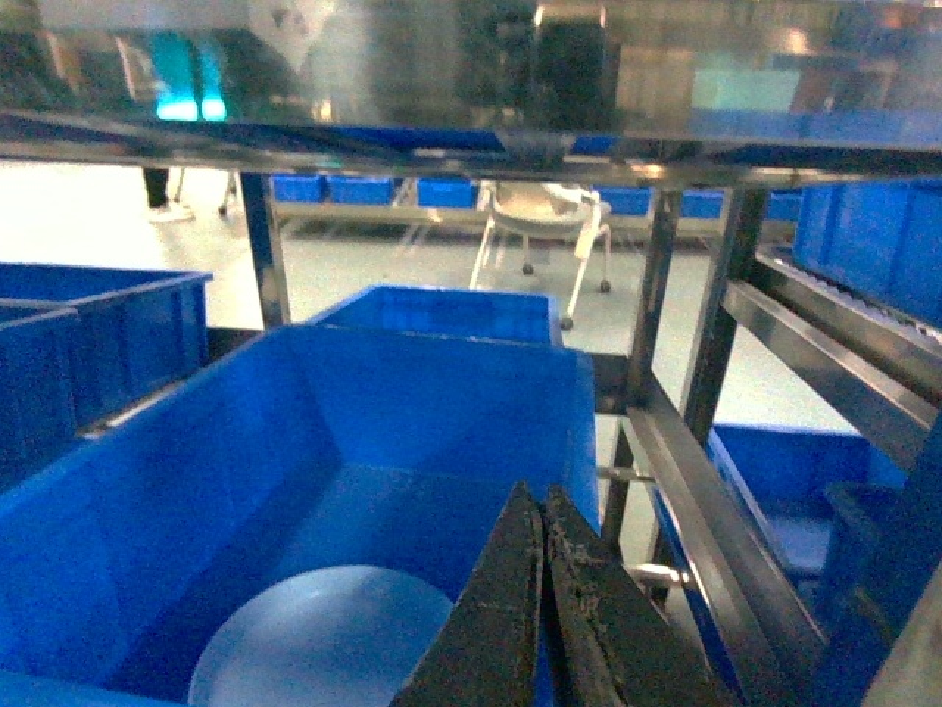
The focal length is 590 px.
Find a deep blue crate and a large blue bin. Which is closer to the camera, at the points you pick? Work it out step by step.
Deep blue crate: at (417, 310), depth ≈ 107.7 cm
Large blue bin: at (331, 445), depth ≈ 67.2 cm
Comparison: 67.2 < 107.7
Closer to the camera: large blue bin
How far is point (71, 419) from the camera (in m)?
0.76
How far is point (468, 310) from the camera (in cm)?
108.6
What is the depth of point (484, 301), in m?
1.09
